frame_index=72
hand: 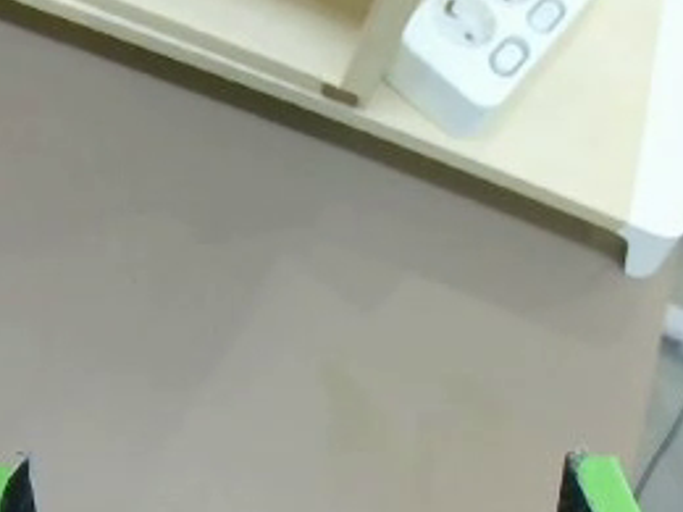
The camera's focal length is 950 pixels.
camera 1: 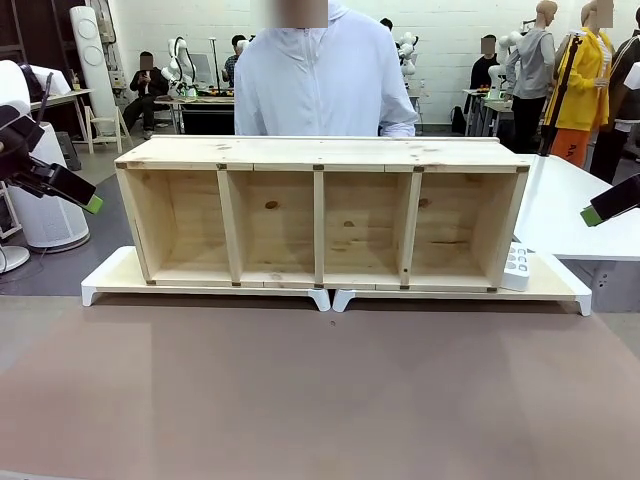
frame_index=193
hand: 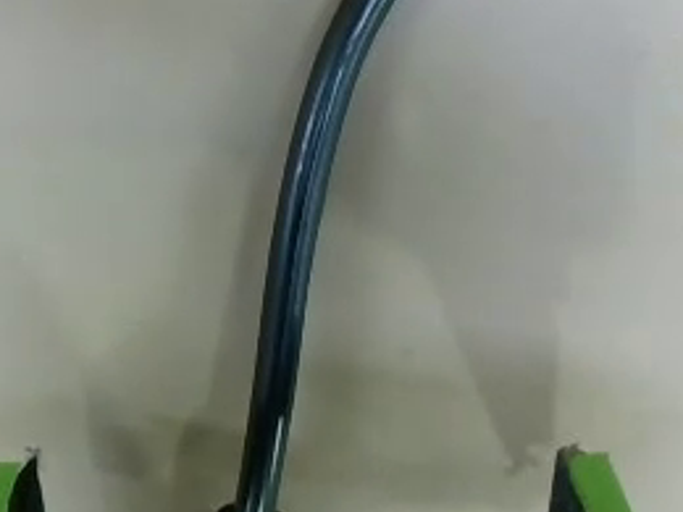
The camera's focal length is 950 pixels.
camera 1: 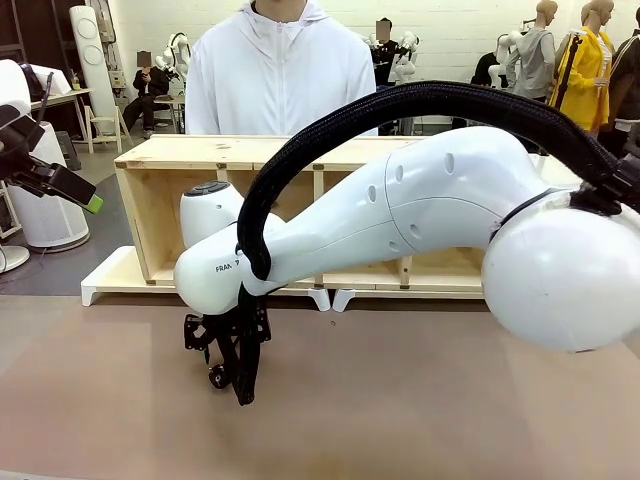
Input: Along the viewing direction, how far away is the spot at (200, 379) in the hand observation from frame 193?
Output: 6 in
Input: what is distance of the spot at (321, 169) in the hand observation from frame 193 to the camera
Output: 5 in
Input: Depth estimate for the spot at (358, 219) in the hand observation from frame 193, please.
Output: 6 in
